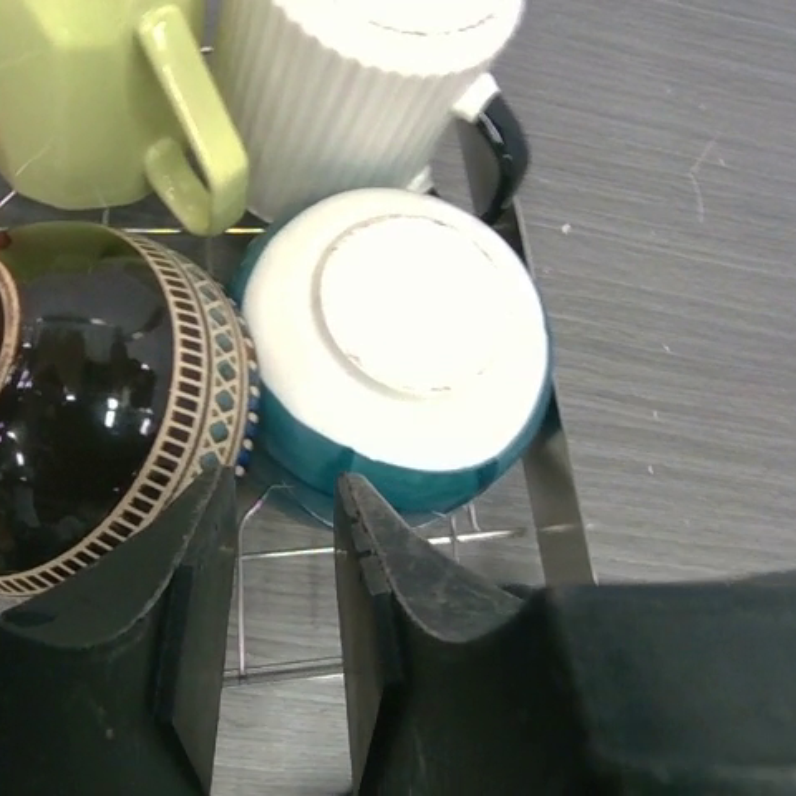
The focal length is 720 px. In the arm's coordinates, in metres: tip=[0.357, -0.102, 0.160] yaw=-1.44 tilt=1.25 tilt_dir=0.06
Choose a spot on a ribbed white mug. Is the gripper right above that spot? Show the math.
Ribbed white mug: pixel (349, 75)
Spot straight below the gripper: (215, 575)
Offset right in the image ≈ 0.018 m
Offset up in the image ≈ 0.116 m
Image right, in the arm's axes = (cos(yaw), sin(yaw)) = (cos(-1.44), sin(-1.44)) = (0.130, -0.991)
Image up, in the arm's axes = (-sin(yaw), cos(yaw)) = (0.991, 0.130)
Move = offset right × image right + offset up × image up = 0.018 × (0.130, -0.991) + 0.116 × (0.991, 0.130) = (0.117, -0.003) m
New position = tip + move = (0.357, -0.102) + (0.117, -0.003) = (0.474, -0.105) m
Length of the move = √(0.117² + (-0.003)²) = 0.117 m
Lined up (within 0.02 m)? 0.117 ≥ 0.02, so no
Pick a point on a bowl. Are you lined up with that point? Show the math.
Bowl: pixel (57, 385)
Spot straight below the gripper: (215, 575)
Offset right in the image ≈ -0.048 m
Offset up in the image ≈ 0.024 m
Image right, in the arm's axes = (cos(yaw), sin(yaw)) = (cos(-1.44), sin(-1.44)) = (0.130, -0.991)
Image up, in the arm's axes = (-sin(yaw), cos(yaw)) = (0.991, 0.130)
Move = offset right × image right + offset up × image up = -0.048 × (0.130, -0.991) + 0.024 × (0.991, 0.130) = (0.018, 0.051) m
New position = tip + move = (0.357, -0.102) + (0.018, 0.051) = (0.375, -0.051) m
Length of the move = √(0.018² + 0.051²) = 0.054 m
Lined up (within 0.02 m)? 0.054 ≥ 0.02, so no
